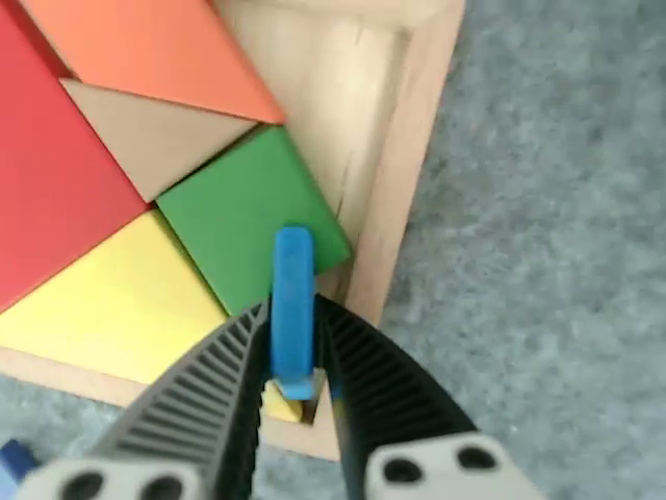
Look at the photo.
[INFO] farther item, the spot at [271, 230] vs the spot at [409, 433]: spot at [271, 230]
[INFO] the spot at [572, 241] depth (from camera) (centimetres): 11.4
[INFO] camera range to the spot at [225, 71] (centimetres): 10.4
